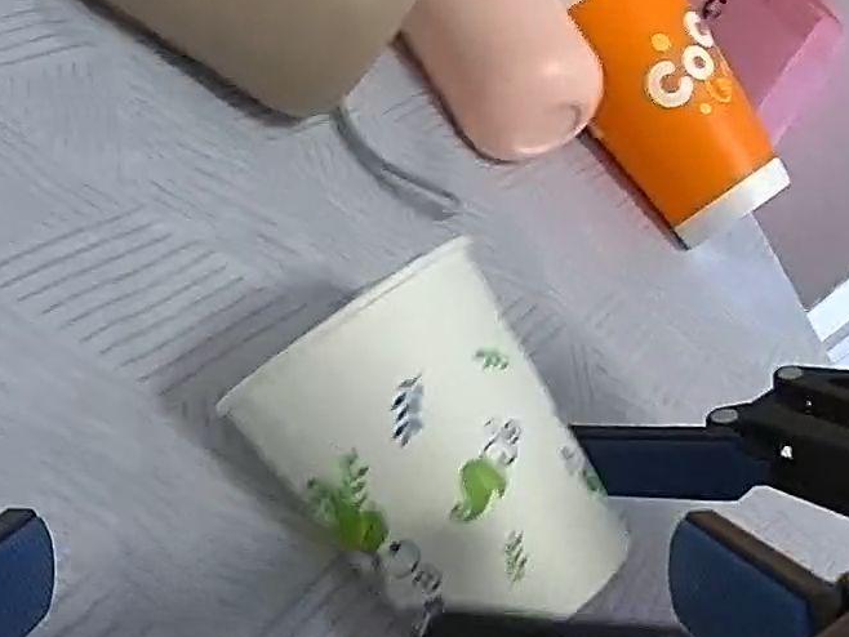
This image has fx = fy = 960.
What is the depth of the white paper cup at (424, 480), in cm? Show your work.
Actual size ≈ 5.5 cm
Edge pixels: (333, 537), (551, 402)
Apparent size = √((551 − 333)² + (537 − 402)²) = 256 px
Depth = focal length × actual size / apparent size = 960 × 5.5 / 256 = 20.6 cm
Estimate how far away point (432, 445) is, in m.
0.189
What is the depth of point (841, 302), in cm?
92.3
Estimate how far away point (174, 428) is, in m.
0.221
